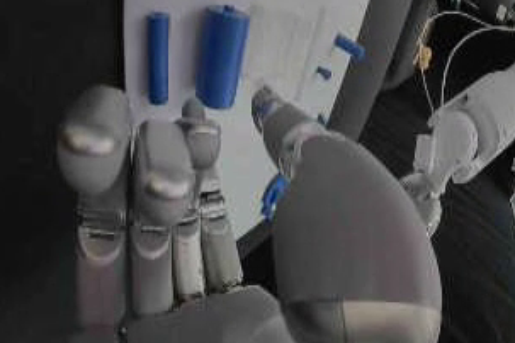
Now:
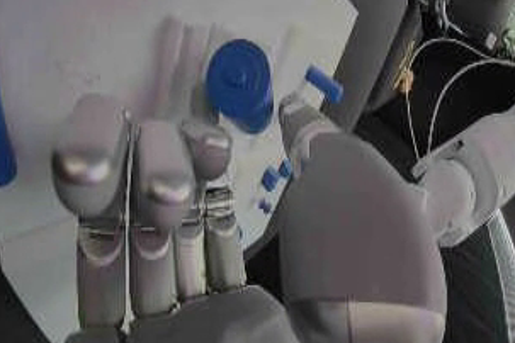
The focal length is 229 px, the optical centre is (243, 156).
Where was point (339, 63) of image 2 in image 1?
[360, 30]
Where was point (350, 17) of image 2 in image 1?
out of view
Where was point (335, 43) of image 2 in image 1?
[355, 15]
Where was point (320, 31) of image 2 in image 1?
[343, 5]
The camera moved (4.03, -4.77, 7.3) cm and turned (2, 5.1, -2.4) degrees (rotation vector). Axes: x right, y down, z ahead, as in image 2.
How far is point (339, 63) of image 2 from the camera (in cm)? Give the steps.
Same point in image 1: (360, 30)
Lens distortion: too large to triangulate
Depth ≈ 31.2 cm
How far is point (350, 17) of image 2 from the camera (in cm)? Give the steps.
Same point in image 1: out of view, so can't triangulate
Depth ≈ 26.6 cm
